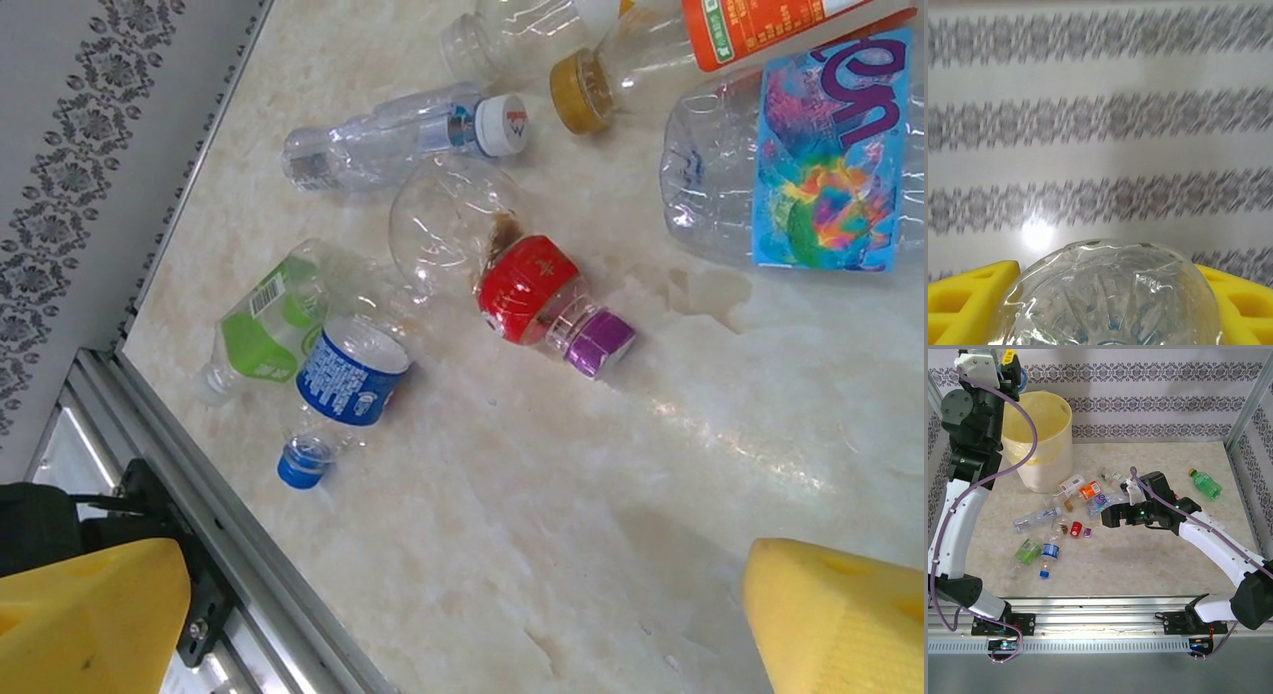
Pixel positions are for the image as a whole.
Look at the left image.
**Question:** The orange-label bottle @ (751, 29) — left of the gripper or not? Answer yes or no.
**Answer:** No

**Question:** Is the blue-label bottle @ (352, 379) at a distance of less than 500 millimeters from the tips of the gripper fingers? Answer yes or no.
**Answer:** Yes

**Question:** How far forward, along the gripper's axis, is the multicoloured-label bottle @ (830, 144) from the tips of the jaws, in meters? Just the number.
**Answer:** 0.152

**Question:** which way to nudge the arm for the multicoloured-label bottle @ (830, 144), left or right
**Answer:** right

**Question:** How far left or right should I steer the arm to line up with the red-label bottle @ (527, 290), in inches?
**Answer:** right: 1.2

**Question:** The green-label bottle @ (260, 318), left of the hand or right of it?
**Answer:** left

